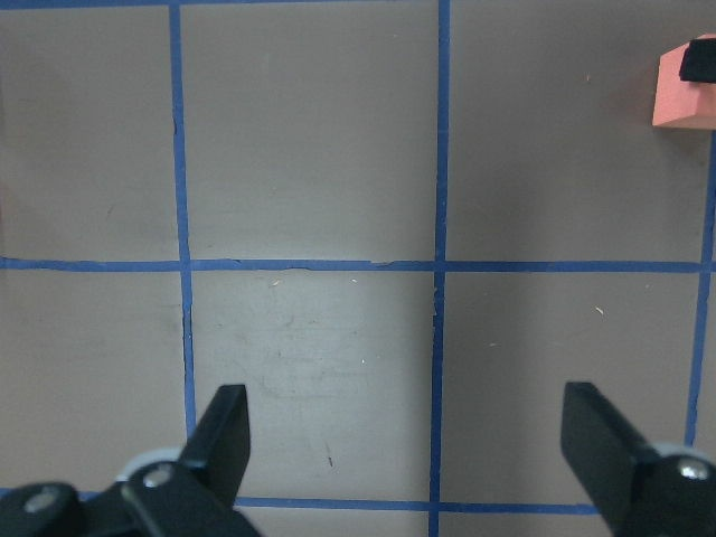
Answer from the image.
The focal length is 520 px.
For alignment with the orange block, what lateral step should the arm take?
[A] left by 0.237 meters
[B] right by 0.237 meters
[B]
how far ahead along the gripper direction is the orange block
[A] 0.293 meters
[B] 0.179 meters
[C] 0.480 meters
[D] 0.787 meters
[A]
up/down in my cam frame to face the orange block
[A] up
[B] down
[A]
